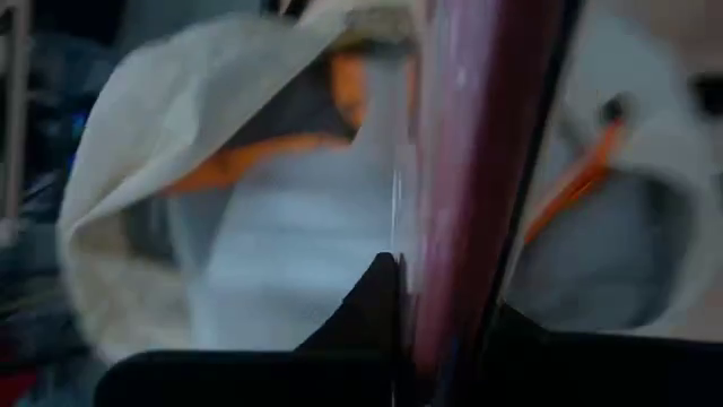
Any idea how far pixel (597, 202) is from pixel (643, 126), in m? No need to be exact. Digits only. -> 0.06
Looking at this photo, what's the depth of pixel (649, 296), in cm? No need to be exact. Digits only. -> 23
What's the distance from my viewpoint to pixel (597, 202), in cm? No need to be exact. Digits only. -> 24
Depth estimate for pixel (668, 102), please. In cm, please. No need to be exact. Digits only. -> 24
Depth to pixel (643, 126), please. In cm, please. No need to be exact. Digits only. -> 24
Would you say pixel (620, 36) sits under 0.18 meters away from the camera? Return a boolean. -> false
